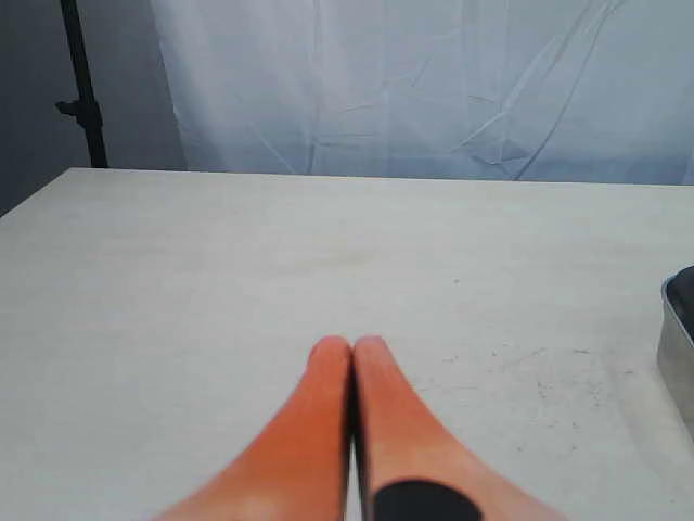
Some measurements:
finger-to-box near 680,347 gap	0.299 meters
